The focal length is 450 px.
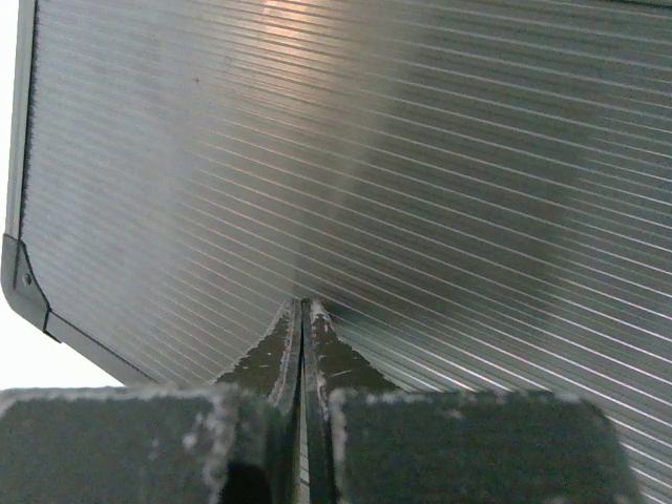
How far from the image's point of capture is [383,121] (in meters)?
0.130

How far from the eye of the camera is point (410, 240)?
0.132m

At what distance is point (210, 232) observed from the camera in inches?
6.55

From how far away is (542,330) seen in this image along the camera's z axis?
0.121 meters

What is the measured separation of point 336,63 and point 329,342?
0.082 meters

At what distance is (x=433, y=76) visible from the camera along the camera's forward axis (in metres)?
0.122

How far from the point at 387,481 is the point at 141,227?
17.2 cm

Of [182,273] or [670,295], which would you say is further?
[182,273]

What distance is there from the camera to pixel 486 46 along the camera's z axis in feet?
0.378

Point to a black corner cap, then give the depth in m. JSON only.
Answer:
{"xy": [25, 277], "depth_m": 0.216}

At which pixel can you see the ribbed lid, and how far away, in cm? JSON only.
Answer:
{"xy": [435, 158], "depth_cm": 12.6}

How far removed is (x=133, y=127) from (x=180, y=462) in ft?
0.565

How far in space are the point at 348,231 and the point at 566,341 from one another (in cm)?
6.6

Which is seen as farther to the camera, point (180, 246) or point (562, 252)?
point (180, 246)

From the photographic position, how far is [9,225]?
219 millimetres

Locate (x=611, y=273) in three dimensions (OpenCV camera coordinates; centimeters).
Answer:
(6.6, 0.5, 11.3)

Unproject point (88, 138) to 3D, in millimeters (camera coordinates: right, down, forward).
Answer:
(-105, -48, 184)

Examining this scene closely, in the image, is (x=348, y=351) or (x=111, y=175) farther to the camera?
(x=111, y=175)

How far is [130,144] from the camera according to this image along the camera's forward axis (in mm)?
175
